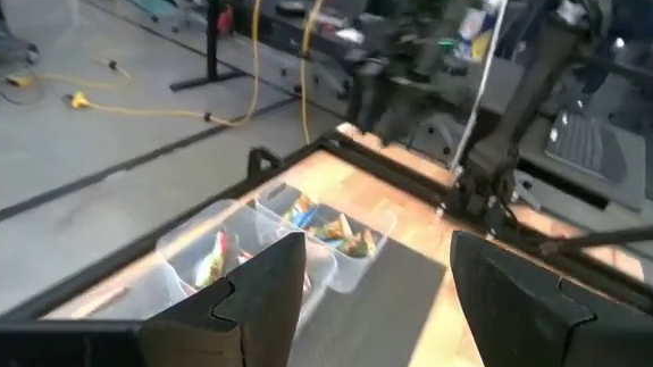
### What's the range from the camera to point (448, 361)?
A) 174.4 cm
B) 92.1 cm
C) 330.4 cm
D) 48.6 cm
D

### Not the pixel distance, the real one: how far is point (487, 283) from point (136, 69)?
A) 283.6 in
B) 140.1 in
B

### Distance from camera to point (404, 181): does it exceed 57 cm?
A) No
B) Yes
B

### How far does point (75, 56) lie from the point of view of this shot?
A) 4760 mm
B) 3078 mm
B

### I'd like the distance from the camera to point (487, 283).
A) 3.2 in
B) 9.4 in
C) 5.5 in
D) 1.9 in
A

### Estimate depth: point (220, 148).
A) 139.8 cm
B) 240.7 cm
B

